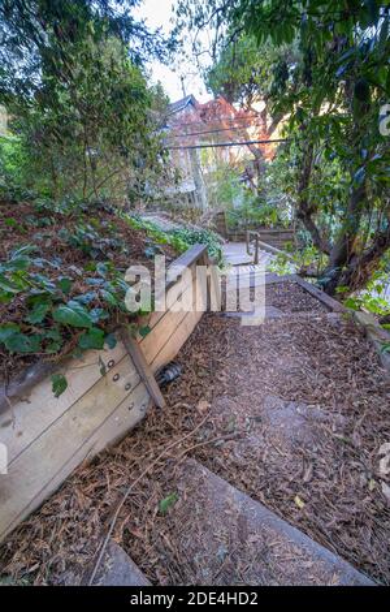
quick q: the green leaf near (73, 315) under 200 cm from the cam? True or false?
True.

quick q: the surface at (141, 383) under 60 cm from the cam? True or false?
False.

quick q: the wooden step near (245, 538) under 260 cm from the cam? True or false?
True.

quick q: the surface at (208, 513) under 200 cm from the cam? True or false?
True.

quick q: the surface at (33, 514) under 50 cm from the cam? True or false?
False.

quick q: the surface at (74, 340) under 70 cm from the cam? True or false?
False.

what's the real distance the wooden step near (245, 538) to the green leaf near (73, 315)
distance from the wooden step near (245, 538) to the green leaf near (73, 315) is roughly 96.5 cm

